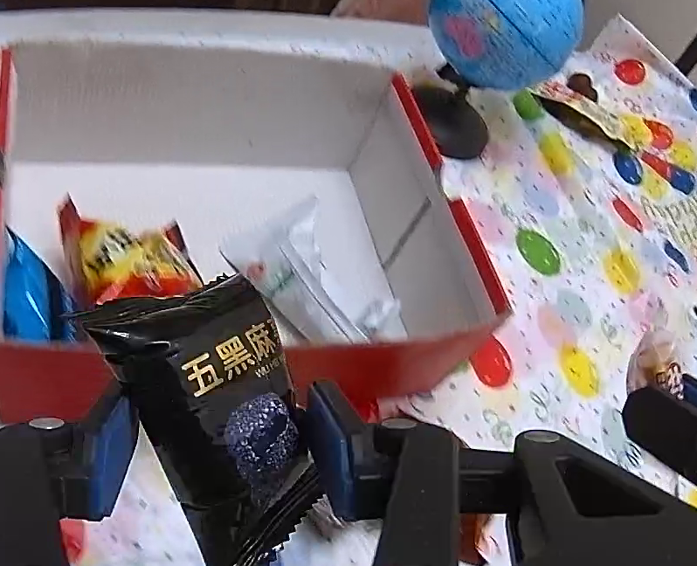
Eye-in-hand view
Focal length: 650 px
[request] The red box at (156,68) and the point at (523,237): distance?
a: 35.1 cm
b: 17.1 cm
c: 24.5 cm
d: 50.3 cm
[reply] a
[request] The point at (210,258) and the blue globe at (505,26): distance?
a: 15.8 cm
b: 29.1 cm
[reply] b
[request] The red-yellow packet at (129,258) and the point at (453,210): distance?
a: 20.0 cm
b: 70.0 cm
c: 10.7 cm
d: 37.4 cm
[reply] a
